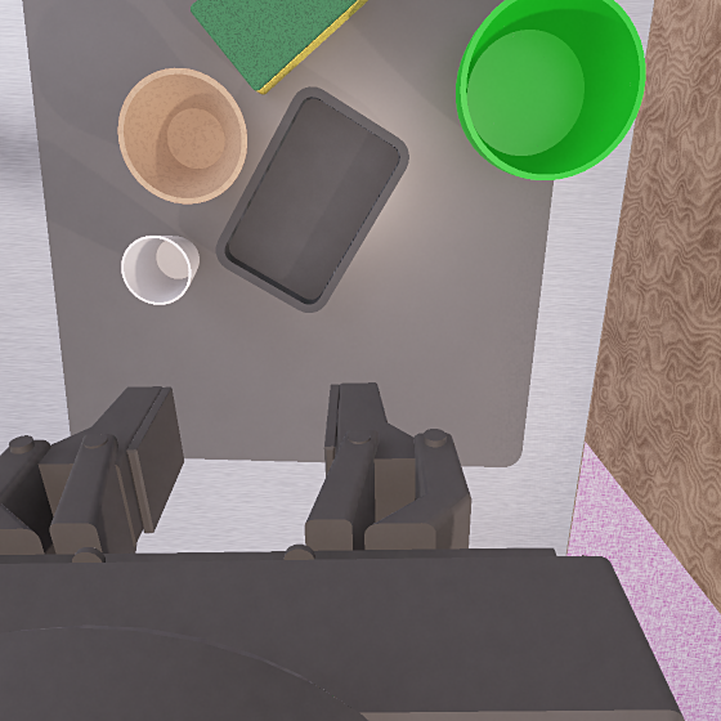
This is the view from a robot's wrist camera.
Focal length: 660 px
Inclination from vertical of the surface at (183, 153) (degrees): 89
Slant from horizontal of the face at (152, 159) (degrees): 63
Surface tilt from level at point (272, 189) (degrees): 0
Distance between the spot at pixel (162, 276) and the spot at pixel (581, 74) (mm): 330
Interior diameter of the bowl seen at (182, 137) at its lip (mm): 77
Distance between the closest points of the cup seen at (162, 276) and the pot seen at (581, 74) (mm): 198
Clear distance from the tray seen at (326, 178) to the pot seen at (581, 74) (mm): 39
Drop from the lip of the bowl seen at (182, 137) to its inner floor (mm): 37
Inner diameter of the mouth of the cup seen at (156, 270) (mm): 44
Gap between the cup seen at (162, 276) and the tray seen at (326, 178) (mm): 15
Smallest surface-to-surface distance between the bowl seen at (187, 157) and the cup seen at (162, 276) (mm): 23
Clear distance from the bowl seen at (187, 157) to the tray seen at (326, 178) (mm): 13
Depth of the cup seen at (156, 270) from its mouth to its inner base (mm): 52
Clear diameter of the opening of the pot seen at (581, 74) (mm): 103
